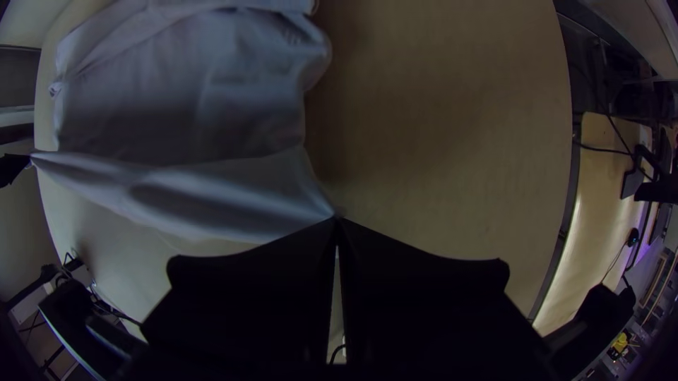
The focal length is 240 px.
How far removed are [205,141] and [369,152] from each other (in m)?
0.150

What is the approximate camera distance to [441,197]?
226 mm

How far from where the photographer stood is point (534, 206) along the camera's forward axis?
22.4 cm

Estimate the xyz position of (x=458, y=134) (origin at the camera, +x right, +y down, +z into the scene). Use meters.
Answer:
(0.117, -0.026, 0.215)

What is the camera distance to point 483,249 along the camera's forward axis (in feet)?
0.768

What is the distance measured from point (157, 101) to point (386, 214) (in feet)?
0.851

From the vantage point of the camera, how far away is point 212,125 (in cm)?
19.3

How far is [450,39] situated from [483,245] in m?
0.228

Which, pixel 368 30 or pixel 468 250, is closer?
pixel 368 30

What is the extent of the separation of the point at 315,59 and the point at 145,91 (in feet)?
0.609

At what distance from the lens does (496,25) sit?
19.4 cm

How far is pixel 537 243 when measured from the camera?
0.232 m

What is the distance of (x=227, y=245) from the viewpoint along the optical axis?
0.695 feet

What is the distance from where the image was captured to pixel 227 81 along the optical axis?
18.3 cm

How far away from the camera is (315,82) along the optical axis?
209 millimetres

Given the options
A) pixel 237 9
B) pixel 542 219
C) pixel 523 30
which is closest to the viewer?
pixel 237 9

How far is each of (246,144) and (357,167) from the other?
0.332 feet

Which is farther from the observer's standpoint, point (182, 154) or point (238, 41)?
point (182, 154)

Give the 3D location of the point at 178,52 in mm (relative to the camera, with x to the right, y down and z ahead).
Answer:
(-155, -106, 181)

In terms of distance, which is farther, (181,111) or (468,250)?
(468,250)

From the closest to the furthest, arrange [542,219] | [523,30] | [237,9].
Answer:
1. [237,9]
2. [523,30]
3. [542,219]

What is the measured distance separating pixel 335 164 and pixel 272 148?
6.2 centimetres

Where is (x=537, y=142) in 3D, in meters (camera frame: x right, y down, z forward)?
(0.232, -0.022, 0.212)
